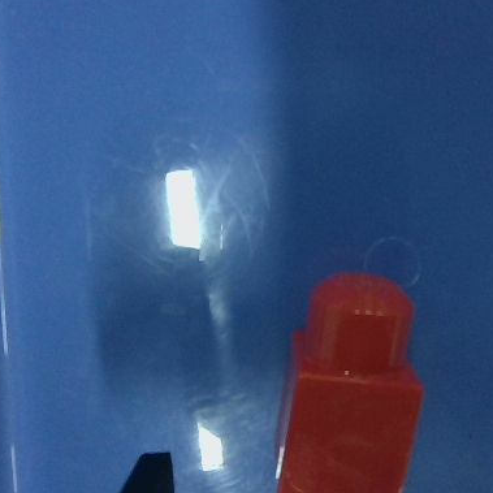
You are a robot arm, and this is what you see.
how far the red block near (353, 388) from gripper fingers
3.2 cm
